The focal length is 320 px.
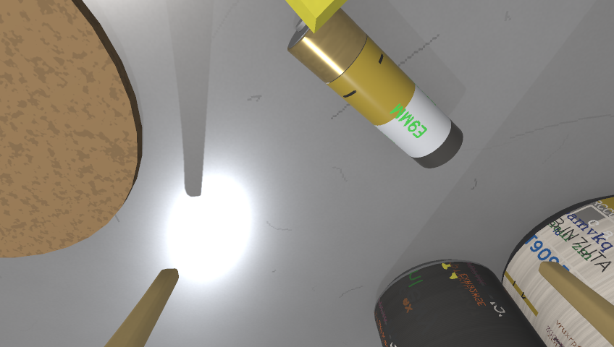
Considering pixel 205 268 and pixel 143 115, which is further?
pixel 205 268

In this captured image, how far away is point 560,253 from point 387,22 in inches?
3.74

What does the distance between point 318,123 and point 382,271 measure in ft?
0.230

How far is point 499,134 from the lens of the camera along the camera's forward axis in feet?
0.324

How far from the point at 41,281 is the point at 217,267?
0.063 meters

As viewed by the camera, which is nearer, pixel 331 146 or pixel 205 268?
pixel 331 146

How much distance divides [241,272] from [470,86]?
0.099m

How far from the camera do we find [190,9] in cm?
7.4

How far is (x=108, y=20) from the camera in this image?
7.4 cm

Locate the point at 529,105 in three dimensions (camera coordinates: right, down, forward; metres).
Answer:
(0.065, -0.020, 0.094)

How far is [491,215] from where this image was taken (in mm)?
117

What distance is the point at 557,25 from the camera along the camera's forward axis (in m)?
0.083

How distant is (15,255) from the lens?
0.103 metres

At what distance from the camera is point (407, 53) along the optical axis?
0.273 feet

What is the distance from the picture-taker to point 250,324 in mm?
140

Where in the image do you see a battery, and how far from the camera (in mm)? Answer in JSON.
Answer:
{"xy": [376, 88], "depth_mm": 73}

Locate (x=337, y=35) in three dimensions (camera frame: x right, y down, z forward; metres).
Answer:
(0.006, -0.029, 0.067)

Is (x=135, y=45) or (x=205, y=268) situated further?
(x=205, y=268)
